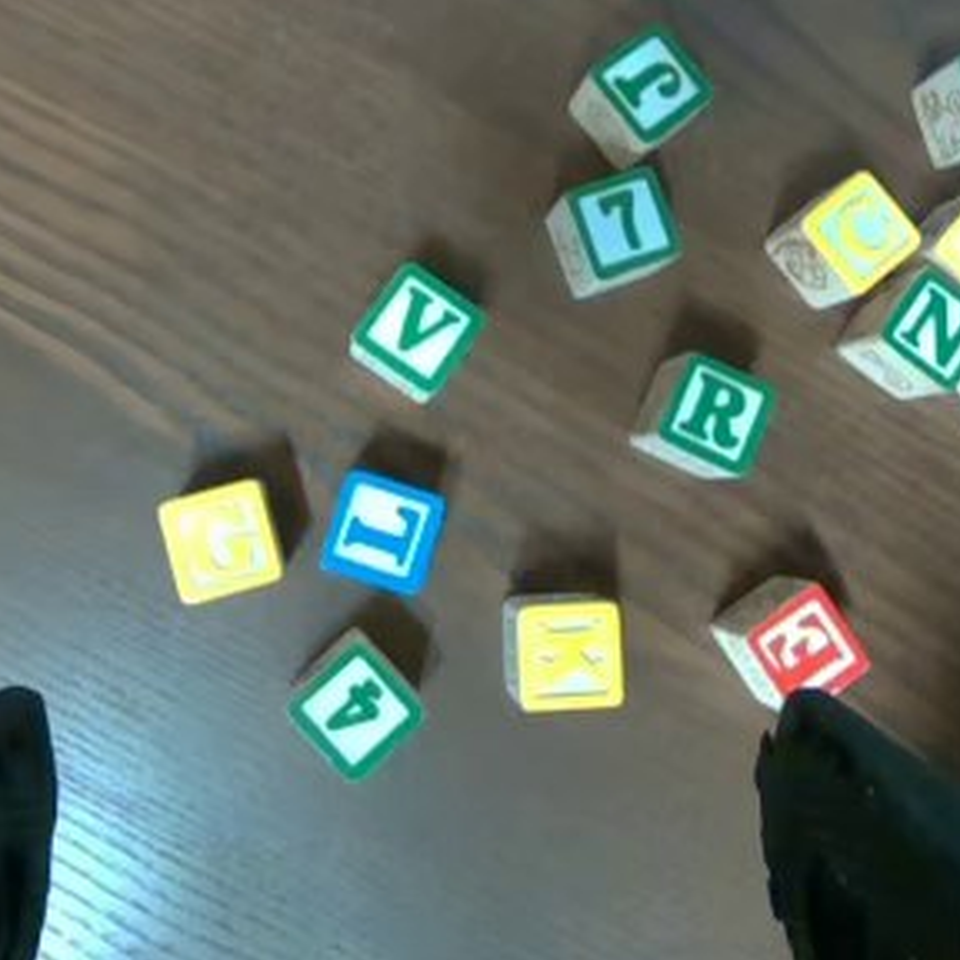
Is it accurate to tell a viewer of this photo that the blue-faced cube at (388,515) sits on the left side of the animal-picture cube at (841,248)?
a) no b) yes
b)

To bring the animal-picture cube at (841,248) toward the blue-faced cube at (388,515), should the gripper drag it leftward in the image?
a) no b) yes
b)

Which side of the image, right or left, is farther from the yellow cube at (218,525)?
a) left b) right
b)

